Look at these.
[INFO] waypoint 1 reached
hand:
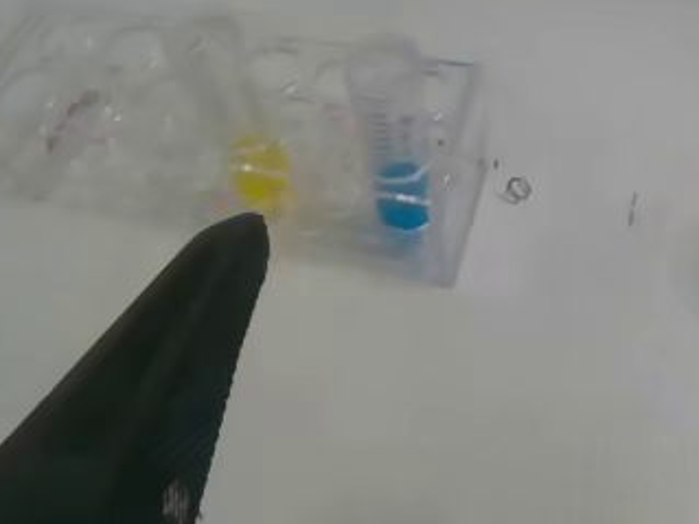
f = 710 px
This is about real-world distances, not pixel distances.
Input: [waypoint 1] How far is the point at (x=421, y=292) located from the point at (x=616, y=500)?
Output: Taking depth into account, the point at (x=421, y=292) and the point at (x=616, y=500) are 133 millimeters apart.
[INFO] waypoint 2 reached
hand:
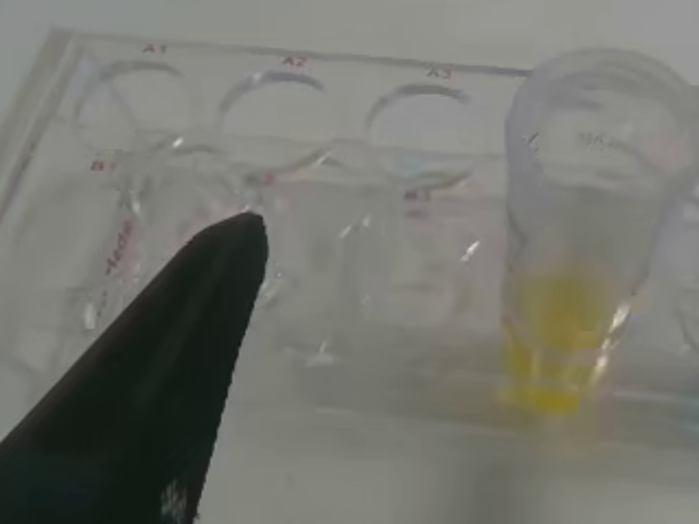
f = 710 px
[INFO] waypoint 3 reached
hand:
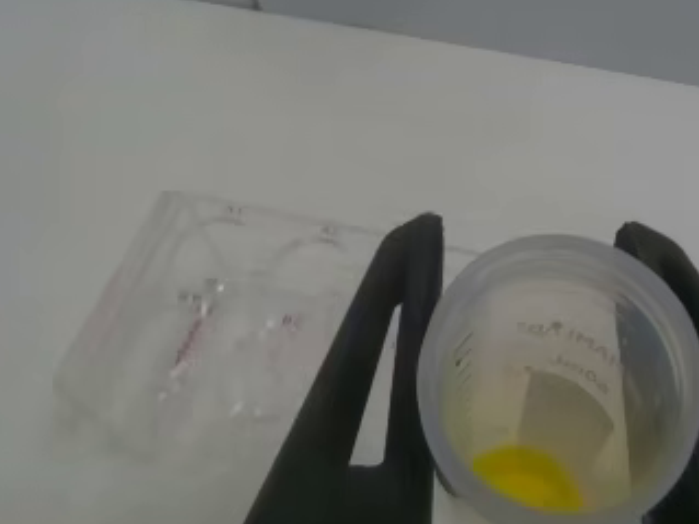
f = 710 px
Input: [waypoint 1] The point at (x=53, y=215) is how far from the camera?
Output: The point at (x=53, y=215) appears at a camera distance of 413 millimeters.
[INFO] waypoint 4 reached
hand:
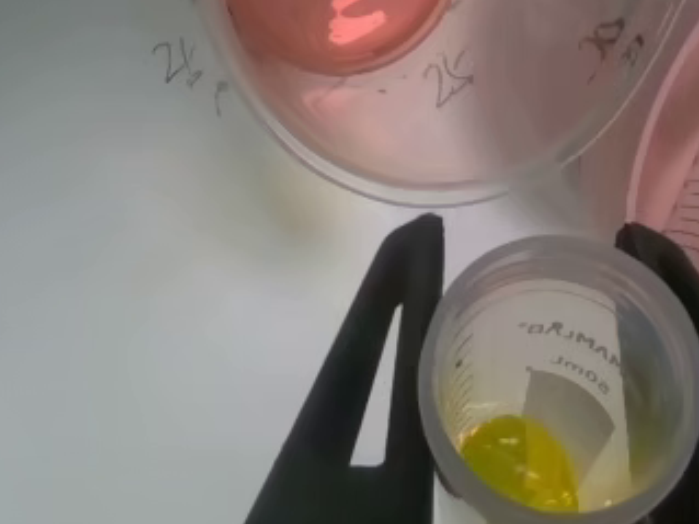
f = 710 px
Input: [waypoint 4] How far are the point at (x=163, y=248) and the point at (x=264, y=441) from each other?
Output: Measured point to point, the point at (x=163, y=248) and the point at (x=264, y=441) are 83 millimeters apart.
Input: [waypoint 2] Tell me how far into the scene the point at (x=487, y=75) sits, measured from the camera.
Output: From the lens, the point at (x=487, y=75) is about 261 millimeters away.
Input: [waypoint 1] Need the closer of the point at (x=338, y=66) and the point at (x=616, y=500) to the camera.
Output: From the camera's viewpoint, the closer of the point at (x=338, y=66) and the point at (x=616, y=500) is the point at (x=616, y=500).
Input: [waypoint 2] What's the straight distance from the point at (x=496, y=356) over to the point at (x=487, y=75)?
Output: From the point at (x=496, y=356) to the point at (x=487, y=75) it is 112 millimeters.
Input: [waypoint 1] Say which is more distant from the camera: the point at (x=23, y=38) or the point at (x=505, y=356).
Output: Between the point at (x=23, y=38) and the point at (x=505, y=356), the object deeper in the scene is the point at (x=23, y=38).
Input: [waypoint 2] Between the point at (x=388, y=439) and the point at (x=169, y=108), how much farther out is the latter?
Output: Relative to the camera, the point at (x=169, y=108) is deeper than the point at (x=388, y=439) by 71 millimeters.
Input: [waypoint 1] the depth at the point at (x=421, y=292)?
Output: The point at (x=421, y=292) sits 352 millimeters from the camera.
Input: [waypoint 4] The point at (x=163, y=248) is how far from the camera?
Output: The scene depth at the point at (x=163, y=248) is 229 millimeters.
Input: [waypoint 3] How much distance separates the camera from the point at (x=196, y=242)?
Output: Measured from the camera, the point at (x=196, y=242) is 343 millimeters away.
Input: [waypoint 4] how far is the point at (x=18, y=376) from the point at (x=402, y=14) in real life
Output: A string stretched from the point at (x=402, y=14) to the point at (x=18, y=376) would measure 160 millimeters.
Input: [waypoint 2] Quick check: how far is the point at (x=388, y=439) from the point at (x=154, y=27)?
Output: The straight-line distance between the point at (x=388, y=439) and the point at (x=154, y=27) is 191 millimeters.
